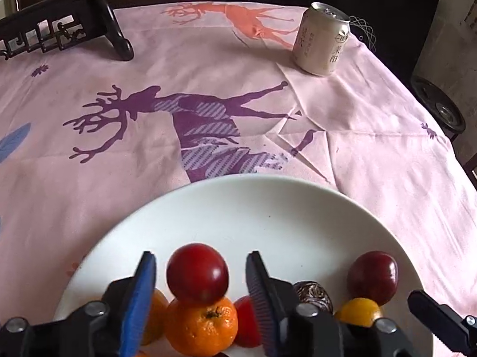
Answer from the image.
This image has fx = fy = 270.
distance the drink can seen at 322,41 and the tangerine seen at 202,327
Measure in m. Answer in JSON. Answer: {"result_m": 0.325}
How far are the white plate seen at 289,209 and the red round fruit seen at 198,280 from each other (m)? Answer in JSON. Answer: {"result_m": 0.101}
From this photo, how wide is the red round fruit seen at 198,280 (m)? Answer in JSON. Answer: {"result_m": 0.027}
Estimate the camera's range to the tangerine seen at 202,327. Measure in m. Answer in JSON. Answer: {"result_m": 0.118}
